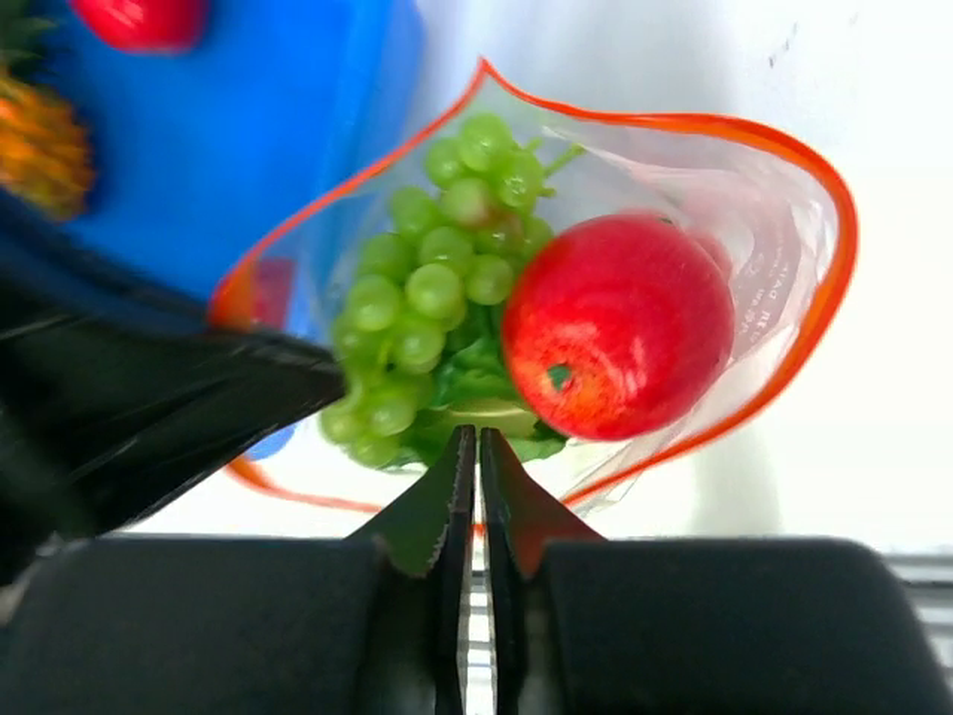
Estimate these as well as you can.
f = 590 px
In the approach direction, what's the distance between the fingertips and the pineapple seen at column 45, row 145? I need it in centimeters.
28.4 centimeters
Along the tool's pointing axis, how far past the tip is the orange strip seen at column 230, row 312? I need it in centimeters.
3.6 centimeters
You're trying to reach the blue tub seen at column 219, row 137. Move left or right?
left
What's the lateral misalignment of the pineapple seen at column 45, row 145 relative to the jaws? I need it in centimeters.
left by 29.3 centimeters
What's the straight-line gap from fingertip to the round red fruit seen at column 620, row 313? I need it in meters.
0.064 meters
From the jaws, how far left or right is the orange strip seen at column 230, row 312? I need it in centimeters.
left by 6.9 centimeters
